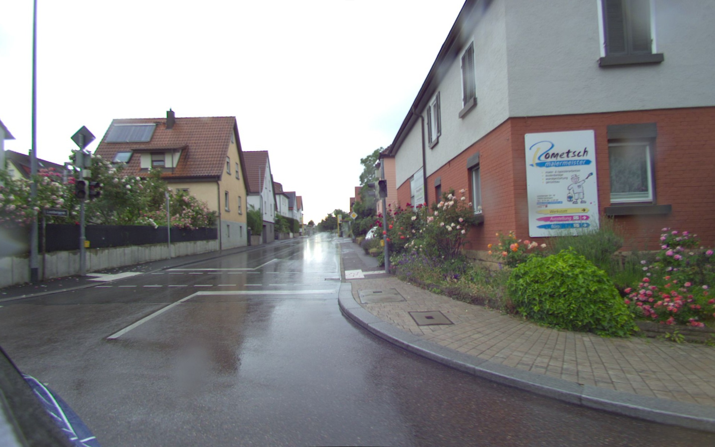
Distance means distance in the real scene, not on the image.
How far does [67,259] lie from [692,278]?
14.9 m

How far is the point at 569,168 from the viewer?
719 centimetres

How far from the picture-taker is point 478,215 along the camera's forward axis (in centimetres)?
902

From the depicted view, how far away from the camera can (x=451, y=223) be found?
931 cm

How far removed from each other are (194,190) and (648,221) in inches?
1001

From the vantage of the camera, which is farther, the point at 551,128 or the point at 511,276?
the point at 551,128

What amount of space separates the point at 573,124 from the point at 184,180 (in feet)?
80.6

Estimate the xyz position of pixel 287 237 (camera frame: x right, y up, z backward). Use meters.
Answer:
(-10.60, -2.40, -61.35)

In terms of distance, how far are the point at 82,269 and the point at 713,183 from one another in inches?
636

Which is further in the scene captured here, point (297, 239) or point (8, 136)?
point (297, 239)

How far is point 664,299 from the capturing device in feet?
16.5

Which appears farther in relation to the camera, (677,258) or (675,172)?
(675,172)

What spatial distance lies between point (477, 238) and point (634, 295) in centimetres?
426

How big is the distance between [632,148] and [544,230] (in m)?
2.49

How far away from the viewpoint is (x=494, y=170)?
8268 millimetres

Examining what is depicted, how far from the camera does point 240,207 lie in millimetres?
32558

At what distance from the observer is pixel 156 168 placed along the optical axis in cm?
2649

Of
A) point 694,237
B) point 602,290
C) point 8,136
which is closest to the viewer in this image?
point 602,290

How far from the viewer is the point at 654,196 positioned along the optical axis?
7.18m

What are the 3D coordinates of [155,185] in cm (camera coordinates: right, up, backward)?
(-1225, 223, -2316)

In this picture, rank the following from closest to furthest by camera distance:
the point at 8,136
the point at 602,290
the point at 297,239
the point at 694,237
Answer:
the point at 602,290 → the point at 694,237 → the point at 8,136 → the point at 297,239

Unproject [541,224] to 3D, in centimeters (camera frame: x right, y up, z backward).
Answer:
(369, -5, -725)

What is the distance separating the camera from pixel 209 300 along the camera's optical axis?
85.3ft
